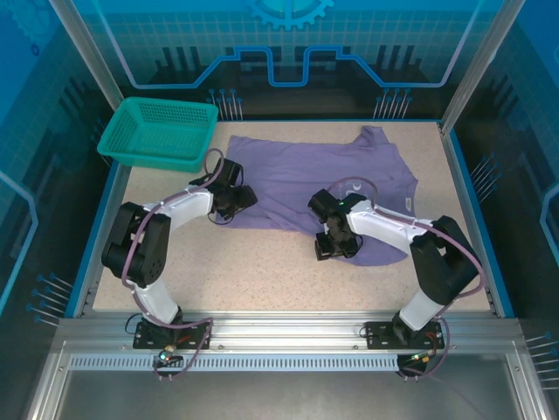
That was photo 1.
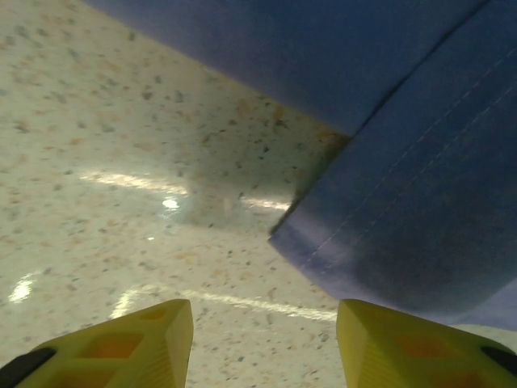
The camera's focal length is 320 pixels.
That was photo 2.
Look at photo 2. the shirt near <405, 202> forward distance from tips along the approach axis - 1.9 centimeters
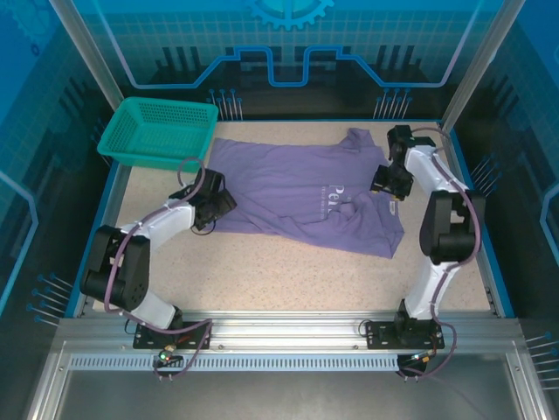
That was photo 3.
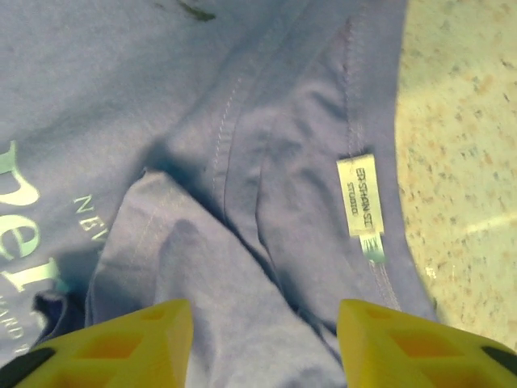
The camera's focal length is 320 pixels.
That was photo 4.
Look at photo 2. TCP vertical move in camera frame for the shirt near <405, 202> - Up
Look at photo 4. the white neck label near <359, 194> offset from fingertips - Right: 4.6 centimeters, then up: 0.6 centimeters, then forward: 7.0 centimeters
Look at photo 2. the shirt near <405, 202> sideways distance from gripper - Right: 4.3 centimeters
